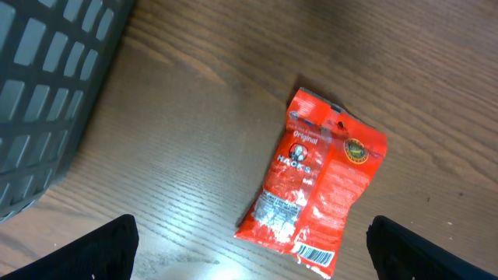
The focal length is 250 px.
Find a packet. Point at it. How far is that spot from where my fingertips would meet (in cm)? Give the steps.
Where the fingertips would meet: at (248, 229), depth ≈ 9.5 cm
Packet: at (331, 150), depth ≈ 24.3 cm
Forward = object depth − fingertip depth = 24.3 − 9.5 = 14.8 cm
Right of the fingertips ≈ 7.8 cm
Down from the fingertips ≈ -2.4 cm
Total distance = √(forward² + right² + down²) = √(14.8² + 7.8² + (-2.4)²) = 16.9 cm
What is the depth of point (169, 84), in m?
0.266
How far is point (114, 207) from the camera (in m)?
0.271
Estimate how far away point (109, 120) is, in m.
0.266
